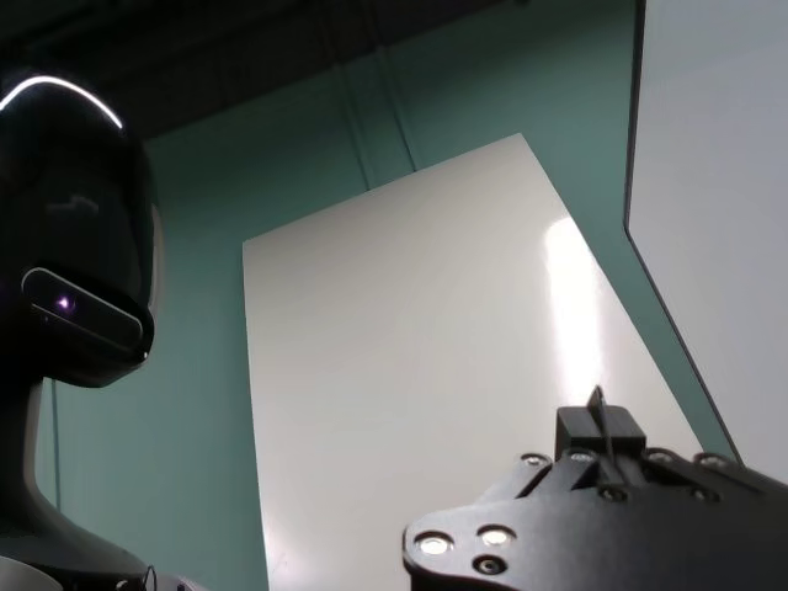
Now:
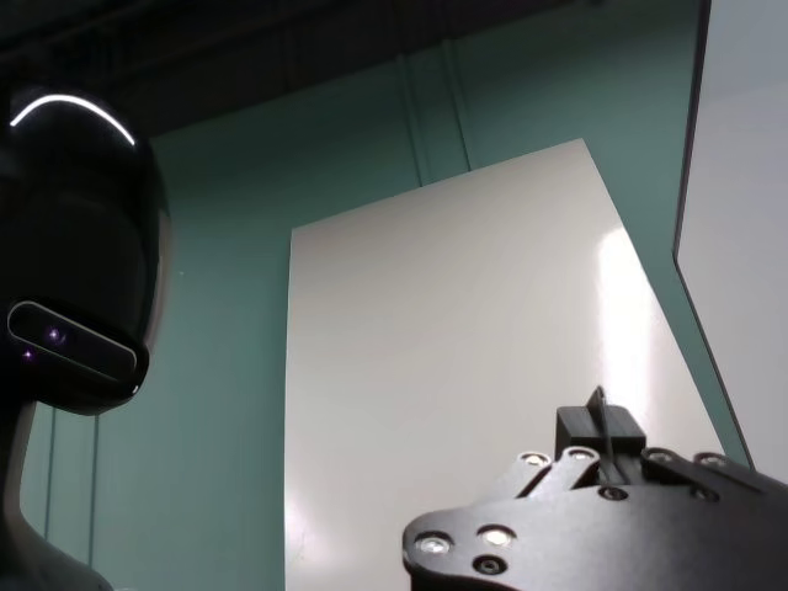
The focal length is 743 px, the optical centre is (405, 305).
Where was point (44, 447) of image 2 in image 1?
hidden
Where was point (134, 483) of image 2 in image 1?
[99, 510]
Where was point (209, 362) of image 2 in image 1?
[168, 381]
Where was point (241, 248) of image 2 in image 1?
[192, 264]
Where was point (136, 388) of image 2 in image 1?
[145, 354]
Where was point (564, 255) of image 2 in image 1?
[515, 245]
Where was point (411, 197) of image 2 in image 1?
[360, 201]
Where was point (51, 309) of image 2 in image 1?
[61, 276]
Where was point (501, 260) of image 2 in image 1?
[454, 255]
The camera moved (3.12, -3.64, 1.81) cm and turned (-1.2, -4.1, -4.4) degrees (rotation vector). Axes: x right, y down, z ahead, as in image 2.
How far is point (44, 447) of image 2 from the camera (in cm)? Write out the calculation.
Same point in image 1: hidden, so can't triangulate
Depth by eye ≈ 205.2 cm
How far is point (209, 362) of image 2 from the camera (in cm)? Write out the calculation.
Same point in image 1: (168, 381)
Lens distortion: small
Without the rotation = (168, 381) rotated by (1.2, 4.1, 4.4) degrees = (221, 348)
Disparity in y = 348 - 362 = -14 px
Pixels from centre = 348 - 305 = 43 px
Depth = (focal length * move down - pixels from centre * move ahead) / disparity = (743 * (-3.64) - 43 * 1.81) / (-14) = (-2704.52 - 77.83) / (-14) = -2782.35 / (-14) = 198.7 cm
